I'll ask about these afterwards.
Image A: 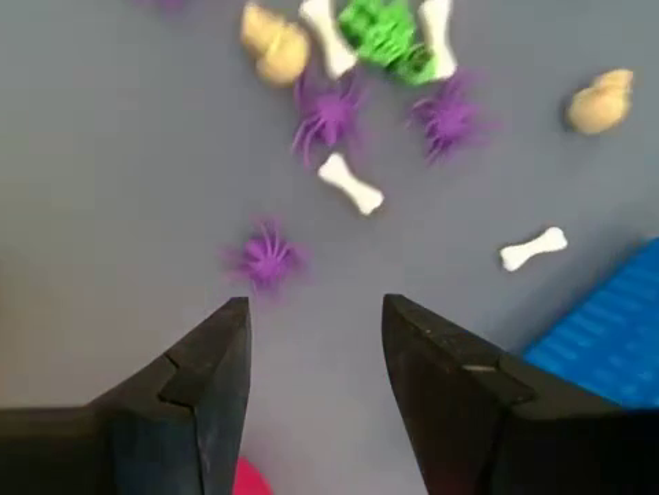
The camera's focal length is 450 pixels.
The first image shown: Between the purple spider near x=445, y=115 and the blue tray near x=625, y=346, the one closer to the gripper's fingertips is the purple spider.
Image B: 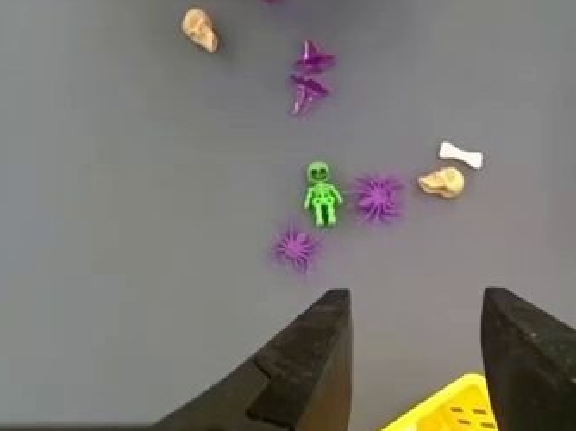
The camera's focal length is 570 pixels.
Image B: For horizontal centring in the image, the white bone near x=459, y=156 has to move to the left.
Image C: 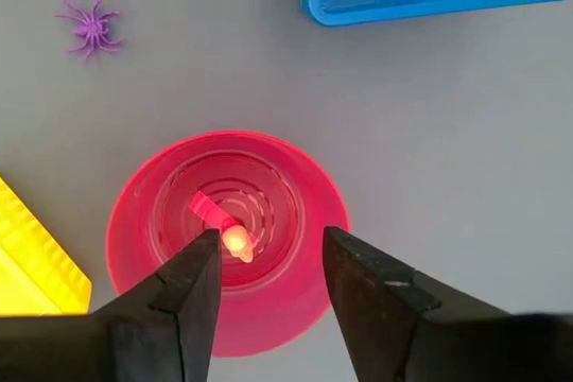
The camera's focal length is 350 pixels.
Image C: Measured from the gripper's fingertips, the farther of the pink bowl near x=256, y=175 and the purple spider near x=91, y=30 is the purple spider.
